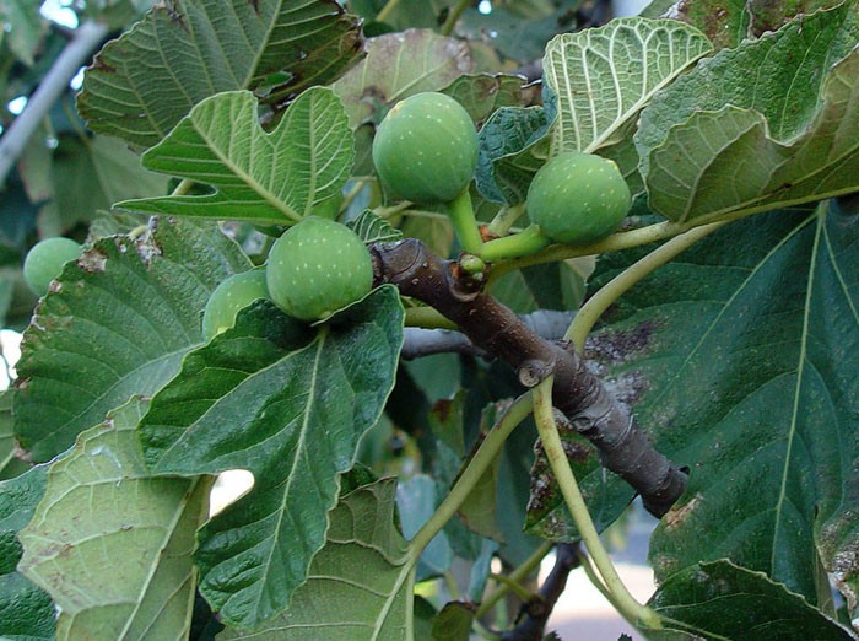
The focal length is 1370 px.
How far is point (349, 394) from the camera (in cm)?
42.7
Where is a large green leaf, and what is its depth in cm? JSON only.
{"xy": [274, 440], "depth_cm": 43.0}
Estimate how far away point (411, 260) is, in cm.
42.0
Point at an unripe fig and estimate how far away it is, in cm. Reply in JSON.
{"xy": [426, 149], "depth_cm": 41.3}
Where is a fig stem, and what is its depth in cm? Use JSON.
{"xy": [581, 510], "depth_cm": 43.9}
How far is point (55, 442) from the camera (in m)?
0.525
